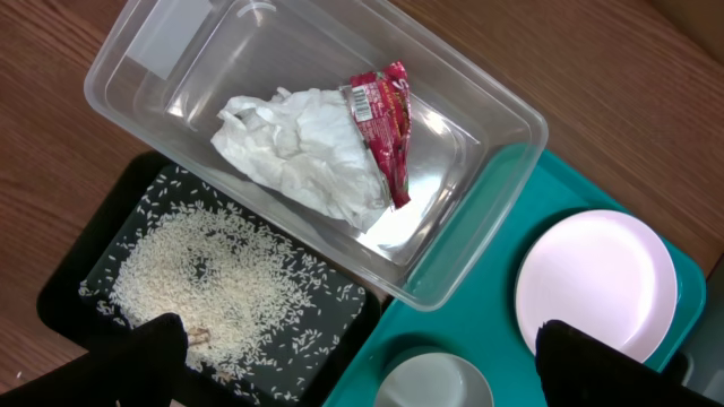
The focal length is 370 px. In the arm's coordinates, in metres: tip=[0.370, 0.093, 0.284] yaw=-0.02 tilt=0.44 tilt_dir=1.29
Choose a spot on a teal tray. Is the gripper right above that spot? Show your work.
Teal tray: pixel (471, 328)
Where the gripper would land: (330, 227)
Error right in the picture ~ 0.154 m
Error up in the picture ~ -0.112 m
Picture right, in the arm's axes = (cos(yaw), sin(yaw)) = (cos(-0.02), sin(-0.02)) = (1.000, -0.020)
Picture up, in the arm's axes = (-sin(yaw), cos(yaw)) = (0.020, 1.000)
Move = error right * picture right + error up * picture up = 0.154 * (1.000, -0.020) + (-0.112) * (0.020, 1.000) = (0.152, -0.115) m
Target = tip + move = (0.370, 0.093) + (0.152, -0.115) = (0.522, -0.022) m
Distance to move = sqrt(0.152**2 + (-0.115)**2) = 0.191 m
Lined up (within 0.02 m)? 0.191 >= 0.02, so no
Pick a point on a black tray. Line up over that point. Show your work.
Black tray: pixel (69, 314)
Where the gripper would land: (330, 227)
Error right in the picture ~ -0.254 m
Error up in the picture ~ -0.085 m
Picture right, in the arm's axes = (cos(yaw), sin(yaw)) = (cos(-0.02), sin(-0.02)) = (1.000, -0.020)
Picture up, in the arm's axes = (-sin(yaw), cos(yaw)) = (0.020, 1.000)
Move = error right * picture right + error up * picture up = -0.254 * (1.000, -0.020) + (-0.085) * (0.020, 1.000) = (-0.256, -0.080) m
Target = tip + move = (0.370, 0.093) + (-0.256, -0.080) = (0.114, 0.013) m
Distance to move = sqrt((-0.256)**2 + (-0.080)**2) = 0.268 m
Lined up already (within 0.02 m)? 0.268 >= 0.02, so no
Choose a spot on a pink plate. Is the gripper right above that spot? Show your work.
Pink plate: pixel (596, 277)
Where the gripper would land: (330, 227)
Error right in the picture ~ 0.297 m
Error up in the picture ~ -0.057 m
Picture right, in the arm's axes = (cos(yaw), sin(yaw)) = (cos(-0.02), sin(-0.02)) = (1.000, -0.020)
Picture up, in the arm's axes = (-sin(yaw), cos(yaw)) = (0.020, 1.000)
Move = error right * picture right + error up * picture up = 0.297 * (1.000, -0.020) + (-0.057) * (0.020, 1.000) = (0.296, -0.063) m
Target = tip + move = (0.370, 0.093) + (0.296, -0.063) = (0.666, 0.030) m
Distance to move = sqrt(0.296**2 + (-0.063)**2) = 0.303 m
Lined up (within 0.02 m)? 0.303 >= 0.02, so no
